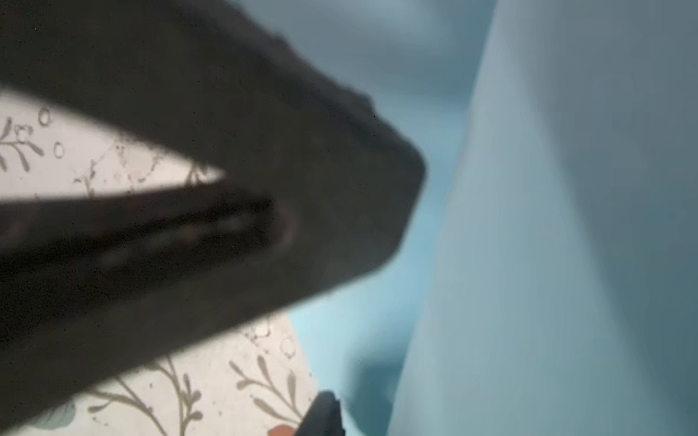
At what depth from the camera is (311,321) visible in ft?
0.369

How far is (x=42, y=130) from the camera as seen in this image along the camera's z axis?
0.480 feet

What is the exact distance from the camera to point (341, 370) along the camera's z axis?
110 mm

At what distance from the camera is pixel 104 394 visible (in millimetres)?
149

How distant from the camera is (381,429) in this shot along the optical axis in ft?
0.346

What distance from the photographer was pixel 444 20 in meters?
0.086

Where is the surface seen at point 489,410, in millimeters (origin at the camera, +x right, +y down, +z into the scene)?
(34, 43, 92)

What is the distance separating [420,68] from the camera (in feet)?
0.293

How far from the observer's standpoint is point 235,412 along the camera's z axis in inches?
5.01

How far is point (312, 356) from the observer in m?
0.114

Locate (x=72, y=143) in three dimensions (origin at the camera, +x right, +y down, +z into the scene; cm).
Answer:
(-8.9, -2.3, 14.1)
